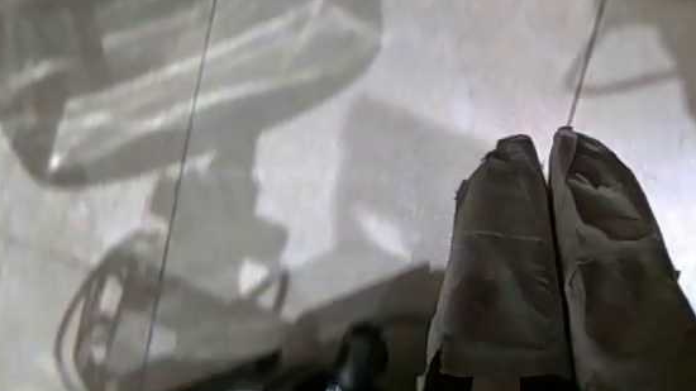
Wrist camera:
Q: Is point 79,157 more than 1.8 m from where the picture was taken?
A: no
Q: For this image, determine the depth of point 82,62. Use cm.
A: 82.9 cm
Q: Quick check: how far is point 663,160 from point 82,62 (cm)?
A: 54.5 cm
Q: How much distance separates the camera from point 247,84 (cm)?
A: 76.1 cm
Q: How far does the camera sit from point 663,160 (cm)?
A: 64.5 cm
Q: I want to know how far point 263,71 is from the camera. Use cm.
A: 75.3 cm
